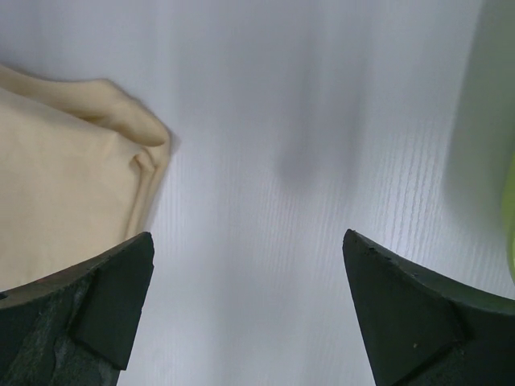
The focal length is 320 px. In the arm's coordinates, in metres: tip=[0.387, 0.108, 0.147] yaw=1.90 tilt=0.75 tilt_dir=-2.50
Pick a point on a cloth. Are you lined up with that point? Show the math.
Cloth: at (84, 152)
Going straight down, the gripper lands at: (292, 195)
Error right in the picture ≈ -0.208 m
Error up in the picture ≈ 0.033 m
Picture right, in the arm's axes = (cos(yaw), sin(yaw)) = (cos(1.90), sin(1.90)) = (-0.323, 0.946)
Picture up, in the arm's axes = (-sin(yaw), cos(yaw)) = (-0.946, -0.323)
Move = error right × picture right + error up × picture up = -0.208 × (-0.323, 0.946) + 0.033 × (-0.946, -0.323) = (0.036, -0.207) m
Goal = tip + move = (0.387, 0.108) + (0.036, -0.207) = (0.423, -0.099) m
Length of the move = √(0.036² + (-0.207)²) = 0.210 m
Lined up (within 0.02 m)? 0.210 ≥ 0.02, so no
